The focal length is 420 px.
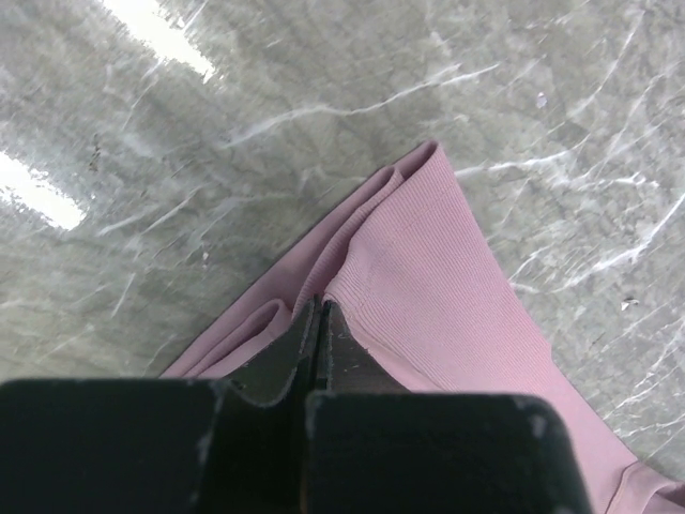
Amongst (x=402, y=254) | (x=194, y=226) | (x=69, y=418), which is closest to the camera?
(x=69, y=418)

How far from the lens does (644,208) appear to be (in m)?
0.27

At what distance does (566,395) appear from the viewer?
0.31 metres

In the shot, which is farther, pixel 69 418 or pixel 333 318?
pixel 333 318

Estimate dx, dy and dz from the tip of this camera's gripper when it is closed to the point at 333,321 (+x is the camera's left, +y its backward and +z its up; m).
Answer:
(-0.004, 0.030, 0.000)

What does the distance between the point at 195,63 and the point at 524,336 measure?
0.785 feet

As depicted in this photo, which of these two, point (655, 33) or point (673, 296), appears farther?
point (673, 296)

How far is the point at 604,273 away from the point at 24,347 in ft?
1.05

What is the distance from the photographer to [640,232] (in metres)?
0.28

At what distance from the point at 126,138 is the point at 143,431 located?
142 mm

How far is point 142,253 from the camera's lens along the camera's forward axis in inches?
6.39

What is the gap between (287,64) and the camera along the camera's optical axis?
159 millimetres

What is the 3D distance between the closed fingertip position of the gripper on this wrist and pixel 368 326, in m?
0.07

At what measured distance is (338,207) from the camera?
18.7 cm

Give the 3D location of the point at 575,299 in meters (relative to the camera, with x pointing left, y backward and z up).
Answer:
(-0.155, -0.275, -0.026)

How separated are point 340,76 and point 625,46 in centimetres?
16.3

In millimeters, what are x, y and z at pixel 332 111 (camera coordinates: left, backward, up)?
(4, -172, 61)

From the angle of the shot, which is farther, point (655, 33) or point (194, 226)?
point (655, 33)

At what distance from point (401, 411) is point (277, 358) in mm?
62

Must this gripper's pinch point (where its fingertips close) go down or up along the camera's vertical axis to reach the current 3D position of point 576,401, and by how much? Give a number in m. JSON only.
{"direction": "down", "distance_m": 0.090}

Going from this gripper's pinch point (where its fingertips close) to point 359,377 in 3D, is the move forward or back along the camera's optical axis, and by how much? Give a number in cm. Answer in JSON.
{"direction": "back", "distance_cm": 6.8}

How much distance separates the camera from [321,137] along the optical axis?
17.4cm

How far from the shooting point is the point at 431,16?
17.4 centimetres

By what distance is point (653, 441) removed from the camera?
1.294 feet

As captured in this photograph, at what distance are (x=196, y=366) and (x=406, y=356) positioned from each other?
0.11 metres

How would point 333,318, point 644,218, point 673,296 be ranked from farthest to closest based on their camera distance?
point 673,296, point 644,218, point 333,318

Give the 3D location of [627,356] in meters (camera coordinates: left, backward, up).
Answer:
(-0.225, -0.324, -0.075)
